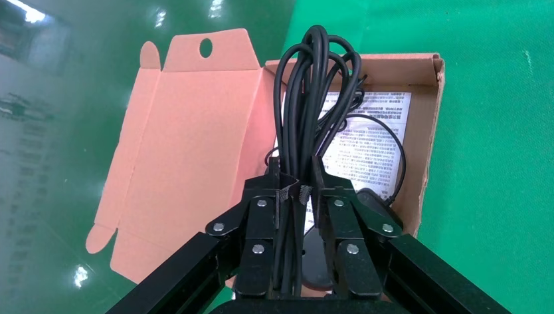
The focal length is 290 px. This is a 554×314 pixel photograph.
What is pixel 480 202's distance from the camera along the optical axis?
0.220 metres

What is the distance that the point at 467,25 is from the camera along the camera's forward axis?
246mm

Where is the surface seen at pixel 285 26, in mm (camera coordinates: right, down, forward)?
(10, -157, 349)

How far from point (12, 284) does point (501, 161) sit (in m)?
0.812

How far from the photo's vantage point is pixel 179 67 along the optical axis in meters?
0.400

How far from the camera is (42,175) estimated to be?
60.3cm

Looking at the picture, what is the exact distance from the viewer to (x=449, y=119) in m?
0.241

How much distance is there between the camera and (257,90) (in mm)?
314

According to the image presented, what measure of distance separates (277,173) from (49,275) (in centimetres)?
57.7

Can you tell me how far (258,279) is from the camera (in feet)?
0.272

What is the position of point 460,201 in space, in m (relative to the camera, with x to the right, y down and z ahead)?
(0.146, 0.035, 0.227)

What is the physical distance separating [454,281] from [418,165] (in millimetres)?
177

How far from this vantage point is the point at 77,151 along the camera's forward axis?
0.547 meters

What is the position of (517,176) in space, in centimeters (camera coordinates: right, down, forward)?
(17.9, 1.5, 21.2)

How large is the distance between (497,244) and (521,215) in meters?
0.027

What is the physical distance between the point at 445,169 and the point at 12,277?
2.564 ft

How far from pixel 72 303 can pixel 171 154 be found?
1.047 feet

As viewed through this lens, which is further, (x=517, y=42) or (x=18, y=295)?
(x=18, y=295)

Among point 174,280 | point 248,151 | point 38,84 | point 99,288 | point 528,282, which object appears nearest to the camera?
point 174,280

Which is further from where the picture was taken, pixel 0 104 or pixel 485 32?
pixel 0 104

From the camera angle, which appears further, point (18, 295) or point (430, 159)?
point (18, 295)

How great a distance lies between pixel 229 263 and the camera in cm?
10.9

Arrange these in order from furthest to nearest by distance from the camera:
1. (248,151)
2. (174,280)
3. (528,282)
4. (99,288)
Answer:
(99,288)
(248,151)
(528,282)
(174,280)
